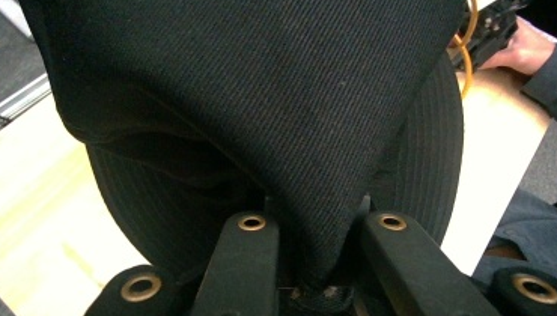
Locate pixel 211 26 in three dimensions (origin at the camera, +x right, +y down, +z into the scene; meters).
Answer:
(-0.015, -0.029, 0.072)

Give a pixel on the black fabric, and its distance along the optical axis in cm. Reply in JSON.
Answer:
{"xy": [255, 94], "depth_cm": 7.1}

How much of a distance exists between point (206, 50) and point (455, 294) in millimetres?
67

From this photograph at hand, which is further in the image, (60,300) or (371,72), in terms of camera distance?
(60,300)

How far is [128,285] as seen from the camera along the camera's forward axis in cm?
6.0

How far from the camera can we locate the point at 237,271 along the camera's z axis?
0.200 feet

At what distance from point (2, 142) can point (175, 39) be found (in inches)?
19.96

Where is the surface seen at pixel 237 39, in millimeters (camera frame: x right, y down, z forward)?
(-9, -26, 72)

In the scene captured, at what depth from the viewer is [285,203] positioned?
0.248 feet

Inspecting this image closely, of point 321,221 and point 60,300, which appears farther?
point 60,300

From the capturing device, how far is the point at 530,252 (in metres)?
0.410

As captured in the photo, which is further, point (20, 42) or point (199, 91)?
point (20, 42)

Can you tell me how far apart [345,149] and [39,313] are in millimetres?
440

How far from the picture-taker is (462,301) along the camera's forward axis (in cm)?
5.4

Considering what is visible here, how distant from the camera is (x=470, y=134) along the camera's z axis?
484mm

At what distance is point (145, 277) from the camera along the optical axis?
0.062 metres

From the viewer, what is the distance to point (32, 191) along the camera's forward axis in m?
0.412
